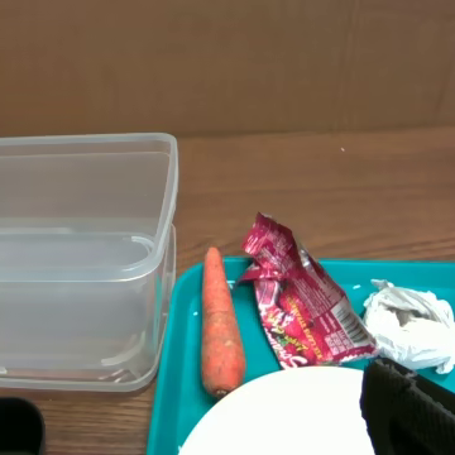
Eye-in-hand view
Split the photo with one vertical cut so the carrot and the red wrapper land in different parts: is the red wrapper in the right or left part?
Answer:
right
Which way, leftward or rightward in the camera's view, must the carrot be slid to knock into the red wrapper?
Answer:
rightward
